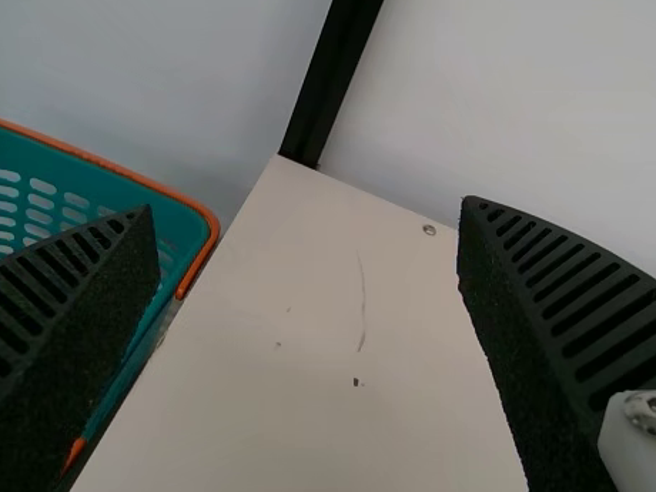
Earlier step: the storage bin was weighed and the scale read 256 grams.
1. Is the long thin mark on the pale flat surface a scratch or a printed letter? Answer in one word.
Scratch
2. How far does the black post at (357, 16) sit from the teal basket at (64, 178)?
298 millimeters
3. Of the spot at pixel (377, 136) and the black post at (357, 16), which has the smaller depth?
the black post at (357, 16)
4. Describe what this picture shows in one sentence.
Two dark ribbed gripper fingers are held over a mostly empty pale surface, with a teal basket with an orange rim on the left and a black post at the back.
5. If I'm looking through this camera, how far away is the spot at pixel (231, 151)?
611 millimeters
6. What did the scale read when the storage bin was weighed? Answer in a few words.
256 grams
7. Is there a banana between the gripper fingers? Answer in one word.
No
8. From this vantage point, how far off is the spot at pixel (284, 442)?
339 millimeters
